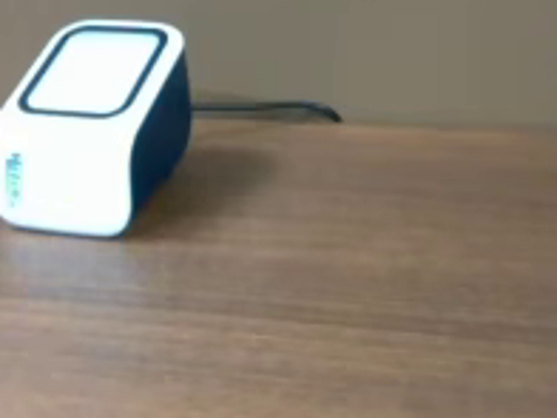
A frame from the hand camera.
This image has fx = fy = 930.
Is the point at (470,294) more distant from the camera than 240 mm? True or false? True.
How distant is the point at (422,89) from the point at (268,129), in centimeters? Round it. 11 cm.
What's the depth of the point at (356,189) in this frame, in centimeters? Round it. 55 cm.
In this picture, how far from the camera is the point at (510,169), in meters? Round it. 0.56 m.
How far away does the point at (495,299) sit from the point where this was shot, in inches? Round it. 17 in.
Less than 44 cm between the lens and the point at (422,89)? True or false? False.
